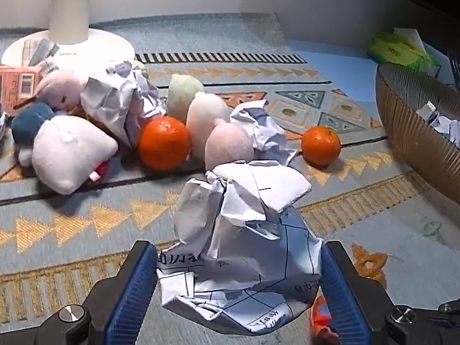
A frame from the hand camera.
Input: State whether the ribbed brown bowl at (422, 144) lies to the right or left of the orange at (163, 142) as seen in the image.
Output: right
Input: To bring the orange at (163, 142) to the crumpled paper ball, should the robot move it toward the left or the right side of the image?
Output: right
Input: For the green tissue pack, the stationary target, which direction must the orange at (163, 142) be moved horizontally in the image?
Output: right
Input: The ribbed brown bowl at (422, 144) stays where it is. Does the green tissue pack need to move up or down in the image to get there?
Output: down
